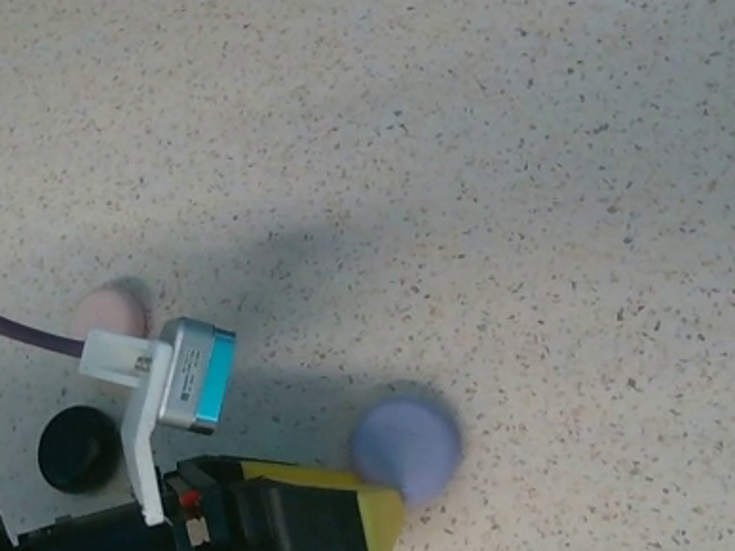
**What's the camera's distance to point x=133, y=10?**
I'd estimate 53.0 cm.

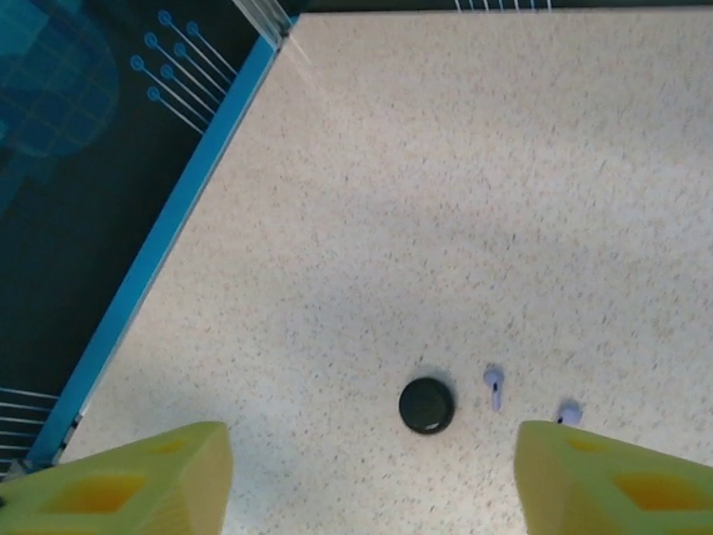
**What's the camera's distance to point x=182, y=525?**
I'd estimate 7.2 cm.

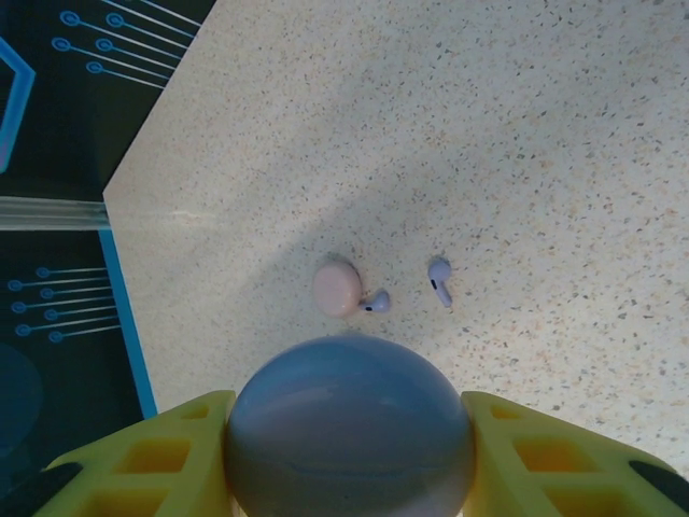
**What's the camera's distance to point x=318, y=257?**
I'd estimate 39.5 cm.

